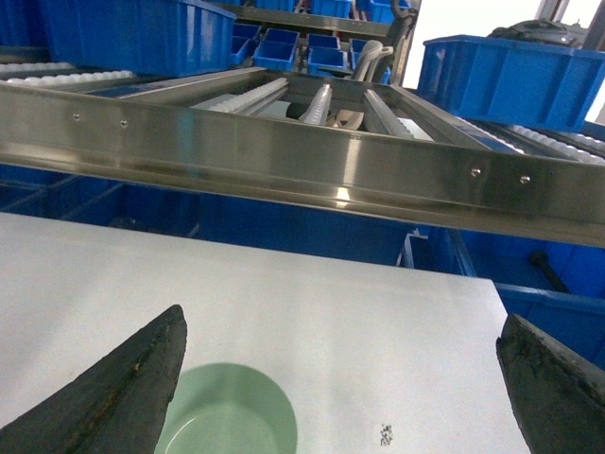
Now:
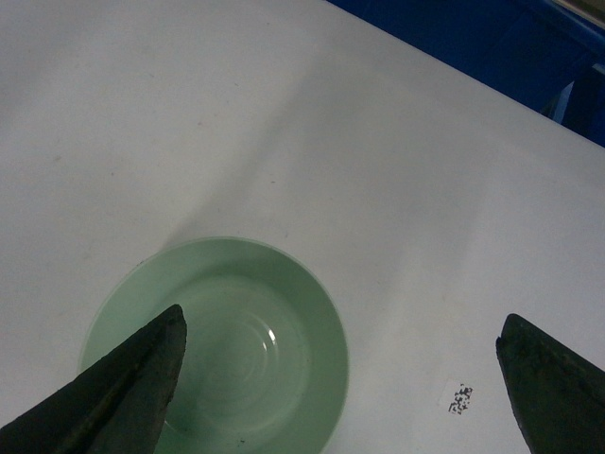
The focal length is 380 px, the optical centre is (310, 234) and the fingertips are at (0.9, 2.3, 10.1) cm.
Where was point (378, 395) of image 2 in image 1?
[330, 451]
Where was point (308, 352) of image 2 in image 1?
[273, 436]
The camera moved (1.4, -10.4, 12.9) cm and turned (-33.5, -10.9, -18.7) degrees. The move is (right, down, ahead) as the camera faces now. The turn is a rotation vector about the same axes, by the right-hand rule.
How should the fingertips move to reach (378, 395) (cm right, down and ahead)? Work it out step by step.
Same point in image 1: (330, 451)
Lens distortion: small
Corrected for the turn = (330, 451) rotated by (33.5, 10.9, 18.7) degrees = (368, 220)
Parallax in y = 220 - 395 = -175 px
Pixels from centre = 220 - 234 = -14 px
Depth = (focal length × move down - pixels from centre × move ahead) / parallax = (380 × (-10.4) - (-14) × 12.9) / (-175) = (-3952 - (-180.6)) / (-175) = -3771.4 / (-175) = 21.6 cm
Right of the camera = (x - centre x) × depth / focal length = (378 - 310) × 21.6 / 380 = 3.9 cm
Down from the camera = (y - centre y) × depth / focal length = (395 - 234) × 21.6 / 380 = 9.2 cm
Offset = (right, down, depth) - fingertips = (3.9, 9.2, 21.6) - (0.9, 2.3, 10.1) = (3.0, 6.9, 11.5) cm
Would the fingertips close on that exact spot? no
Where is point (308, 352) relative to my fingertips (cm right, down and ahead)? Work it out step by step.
Same point in image 1: (273, 436)
Lens distortion: small
Corrected for the turn = (273, 436) rotated by (33.5, 10.9, 18.7) degrees = (325, 192)
Parallax in y = 192 - 352 = -160 px
Pixels from centre = 192 - 234 = -42 px
Depth = (focal length × move down - pixels from centre × move ahead) / parallax = (380 × (-10.4) - (-42) × 12.9) / (-160) = (-3952 - (-541.8)) / (-160) = -3410.2 / (-160) = 21.3 cm
Right of the camera = (x - centre x) × depth / focal length = (308 - 310) × 21.3 / 380 = -0.1 cm
Down from the camera = (y - centre y) × depth / focal length = (352 - 234) × 21.3 / 380 = 6.6 cm
Offset = (right, down, depth) - fingertips = (-0.1, 6.6, 21.3) - (0.9, 2.3, 10.1) = (-1.0, 4.3, 11.2) cm
Would the fingertips close on that exact spot? no
